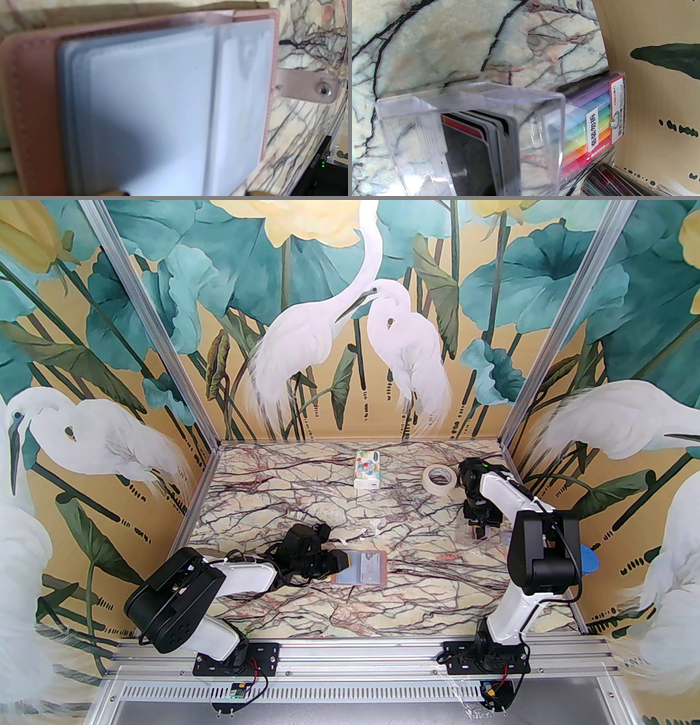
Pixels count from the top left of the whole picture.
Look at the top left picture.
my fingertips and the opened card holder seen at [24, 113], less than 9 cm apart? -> yes
